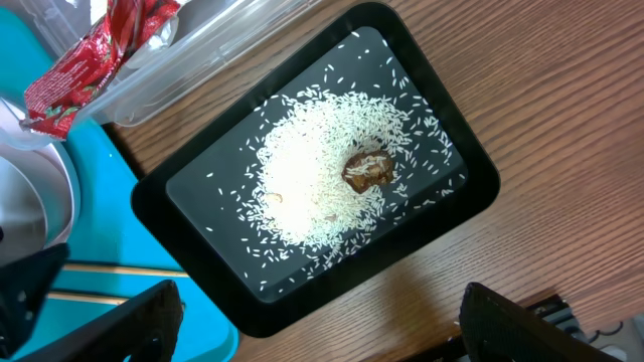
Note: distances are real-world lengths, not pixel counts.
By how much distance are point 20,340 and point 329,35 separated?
0.331 meters

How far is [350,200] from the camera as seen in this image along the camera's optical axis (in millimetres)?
304

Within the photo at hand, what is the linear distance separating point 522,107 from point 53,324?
0.543 m

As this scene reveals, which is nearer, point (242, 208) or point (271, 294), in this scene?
point (242, 208)

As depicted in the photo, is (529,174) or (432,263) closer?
(529,174)

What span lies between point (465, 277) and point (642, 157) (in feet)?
0.597

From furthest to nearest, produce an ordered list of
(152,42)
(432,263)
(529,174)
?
(432,263)
(529,174)
(152,42)

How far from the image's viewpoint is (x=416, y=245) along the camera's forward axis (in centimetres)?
28.1

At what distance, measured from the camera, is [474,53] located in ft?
0.877

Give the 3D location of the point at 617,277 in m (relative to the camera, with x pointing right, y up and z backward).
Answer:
(0.286, -0.093, -0.310)

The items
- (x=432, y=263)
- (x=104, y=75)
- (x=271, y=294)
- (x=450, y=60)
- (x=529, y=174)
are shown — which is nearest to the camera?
(x=104, y=75)

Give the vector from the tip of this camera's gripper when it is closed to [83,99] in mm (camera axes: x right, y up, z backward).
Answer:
(-143, 84, -101)

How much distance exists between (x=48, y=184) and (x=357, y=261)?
11.51 inches

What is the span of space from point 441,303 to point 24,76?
1.488ft

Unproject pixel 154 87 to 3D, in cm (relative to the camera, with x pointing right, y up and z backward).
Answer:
(-13.3, 7.4, -26.1)

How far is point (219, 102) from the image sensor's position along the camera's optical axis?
0.968 feet

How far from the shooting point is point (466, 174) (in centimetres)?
29.2

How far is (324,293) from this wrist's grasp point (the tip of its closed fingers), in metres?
0.227

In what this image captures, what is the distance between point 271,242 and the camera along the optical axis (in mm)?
325

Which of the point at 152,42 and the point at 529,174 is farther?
the point at 529,174

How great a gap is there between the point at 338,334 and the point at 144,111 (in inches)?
11.70

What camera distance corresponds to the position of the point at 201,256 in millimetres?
322

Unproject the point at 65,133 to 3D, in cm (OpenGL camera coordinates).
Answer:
(-14.6, 2.7, -18.7)

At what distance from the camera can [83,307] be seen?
36.6cm

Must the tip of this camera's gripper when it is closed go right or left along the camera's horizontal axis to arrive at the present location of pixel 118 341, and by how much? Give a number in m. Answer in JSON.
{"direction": "left", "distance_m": 0.042}

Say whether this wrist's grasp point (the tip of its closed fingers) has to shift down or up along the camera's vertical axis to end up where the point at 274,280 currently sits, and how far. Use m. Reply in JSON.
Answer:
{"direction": "down", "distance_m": 0.069}

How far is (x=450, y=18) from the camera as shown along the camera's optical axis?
0.262 m
